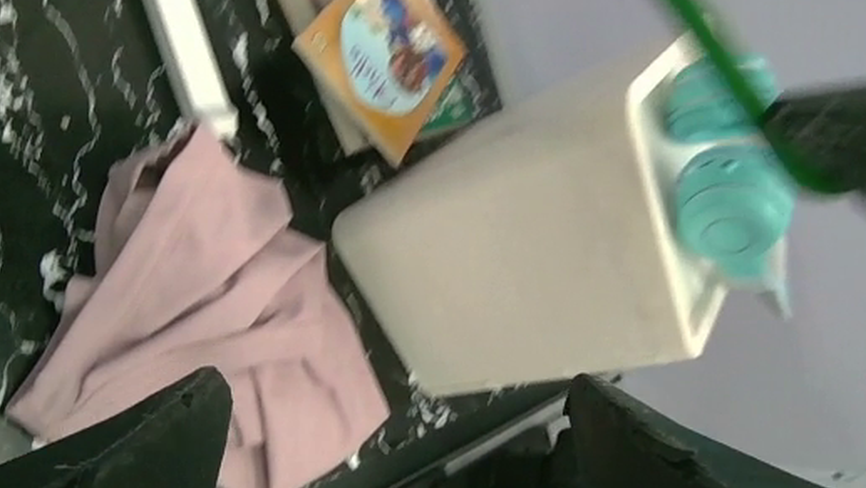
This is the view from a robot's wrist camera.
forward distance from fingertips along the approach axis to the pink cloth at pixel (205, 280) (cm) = 19
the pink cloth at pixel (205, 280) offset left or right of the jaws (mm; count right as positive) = -127
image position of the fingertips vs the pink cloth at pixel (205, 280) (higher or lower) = lower
